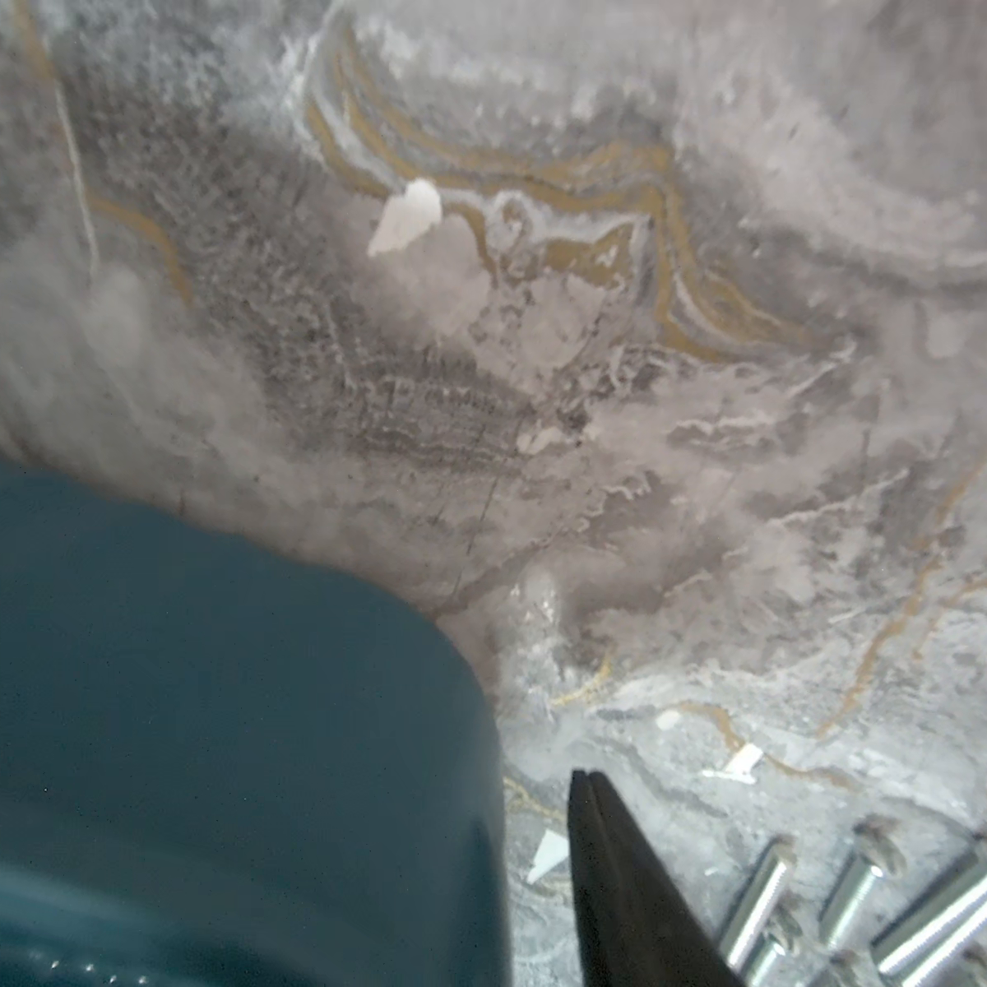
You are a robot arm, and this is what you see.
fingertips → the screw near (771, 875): 3.0 inches
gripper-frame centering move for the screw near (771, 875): right 2.4 inches; down 1.7 inches
